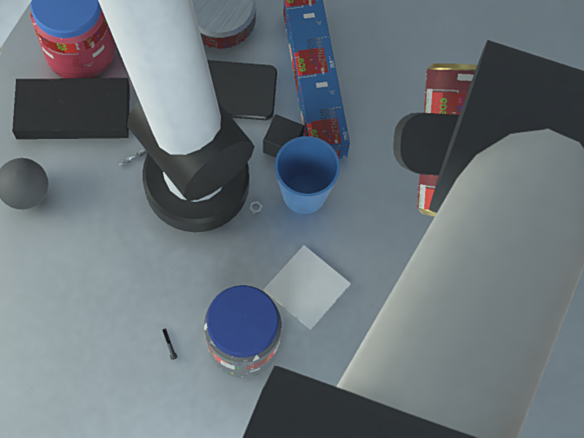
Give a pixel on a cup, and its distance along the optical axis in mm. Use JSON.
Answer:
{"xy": [306, 173], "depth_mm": 1252}

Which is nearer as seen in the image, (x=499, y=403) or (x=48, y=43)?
(x=499, y=403)

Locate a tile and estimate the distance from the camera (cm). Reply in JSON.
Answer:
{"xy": [307, 287], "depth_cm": 120.6}

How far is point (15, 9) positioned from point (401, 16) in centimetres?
75.3

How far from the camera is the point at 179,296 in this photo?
120.6cm

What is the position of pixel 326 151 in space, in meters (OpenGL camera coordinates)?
(0.037, 0.073, -1.196)

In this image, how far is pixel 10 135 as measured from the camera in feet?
4.158

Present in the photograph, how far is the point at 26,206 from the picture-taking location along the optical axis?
1205mm

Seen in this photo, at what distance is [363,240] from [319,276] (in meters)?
0.068

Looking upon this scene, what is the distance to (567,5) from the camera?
134.8cm

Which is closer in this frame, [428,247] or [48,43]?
[428,247]

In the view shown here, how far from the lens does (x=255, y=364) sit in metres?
1.125

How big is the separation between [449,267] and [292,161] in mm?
738

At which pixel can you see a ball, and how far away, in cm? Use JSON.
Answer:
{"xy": [22, 183], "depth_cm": 118.9}

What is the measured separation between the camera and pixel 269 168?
4.141ft

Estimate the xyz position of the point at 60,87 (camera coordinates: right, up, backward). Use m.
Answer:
(-0.264, 0.150, -1.264)

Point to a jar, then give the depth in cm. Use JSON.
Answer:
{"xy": [242, 331], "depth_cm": 109.6}

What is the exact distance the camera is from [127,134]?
1259mm

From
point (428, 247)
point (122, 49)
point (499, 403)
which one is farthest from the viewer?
point (122, 49)

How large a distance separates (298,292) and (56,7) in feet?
1.326

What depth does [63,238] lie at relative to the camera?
1226mm
